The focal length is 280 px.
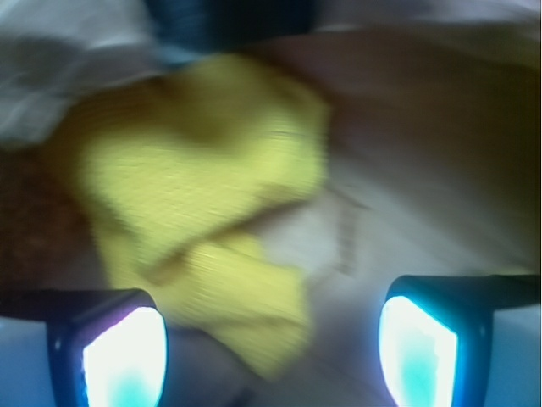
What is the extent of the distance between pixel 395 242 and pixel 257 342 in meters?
0.073

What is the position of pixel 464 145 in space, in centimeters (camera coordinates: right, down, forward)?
(8.2, -2.5, 10.5)

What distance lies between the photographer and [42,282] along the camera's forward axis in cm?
11.4

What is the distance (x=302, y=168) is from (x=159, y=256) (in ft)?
0.177

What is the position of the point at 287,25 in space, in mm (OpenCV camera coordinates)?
(7, -42, 63)

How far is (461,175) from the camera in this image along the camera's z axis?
11.2 centimetres

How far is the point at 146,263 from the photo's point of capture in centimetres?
8.7

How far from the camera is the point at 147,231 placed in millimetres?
78

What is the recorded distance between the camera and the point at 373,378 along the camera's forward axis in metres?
0.105

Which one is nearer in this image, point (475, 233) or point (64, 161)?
point (64, 161)

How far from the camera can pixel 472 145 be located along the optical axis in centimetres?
10.3

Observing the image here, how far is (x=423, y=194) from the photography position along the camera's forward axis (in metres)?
0.120

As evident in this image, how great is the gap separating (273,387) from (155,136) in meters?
0.099

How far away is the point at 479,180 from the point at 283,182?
8.8cm

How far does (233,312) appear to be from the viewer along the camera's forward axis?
0.089 meters

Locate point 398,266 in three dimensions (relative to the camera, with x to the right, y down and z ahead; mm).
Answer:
(60, 25, 118)

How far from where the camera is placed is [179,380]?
0.105 metres

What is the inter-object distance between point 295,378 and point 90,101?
114 millimetres

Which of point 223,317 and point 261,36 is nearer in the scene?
point 261,36

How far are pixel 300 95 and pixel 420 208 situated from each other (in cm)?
7.4
